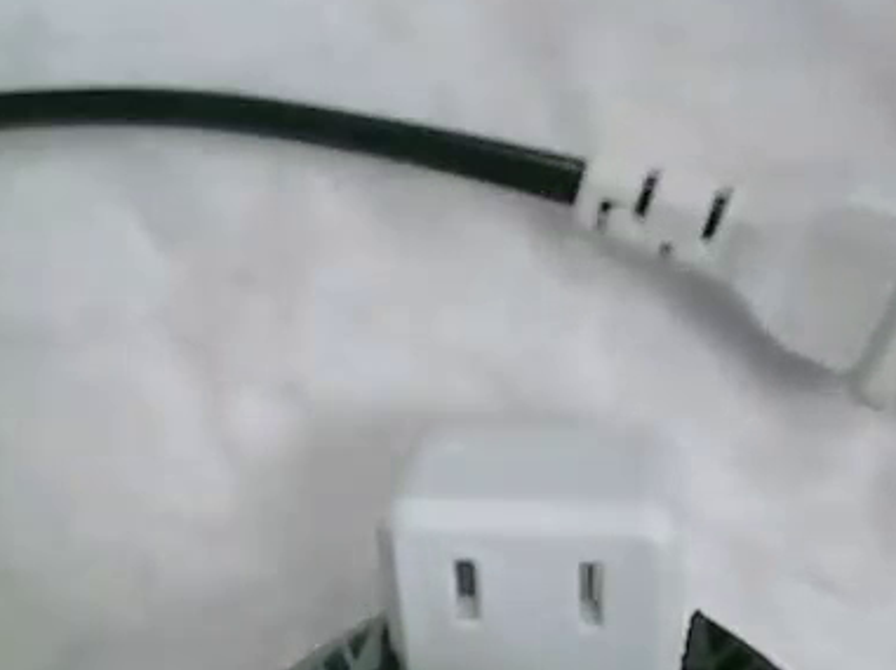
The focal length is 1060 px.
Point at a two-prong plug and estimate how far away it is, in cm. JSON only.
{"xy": [857, 278], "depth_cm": 11.0}
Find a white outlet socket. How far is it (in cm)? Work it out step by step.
Position in the image: (535, 598)
Endpoints: (402, 658), (684, 642)
Size in pixels = √((684 - 402)² + (658 - 642)²) = 282 px
True size ≈ 2.9 cm
Distance from the camera = focal length · true size / size in pixels = 1060 · 2.9 / 282 = 10.9 cm
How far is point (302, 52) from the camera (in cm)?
11.6
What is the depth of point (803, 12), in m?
0.111
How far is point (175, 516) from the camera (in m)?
0.136
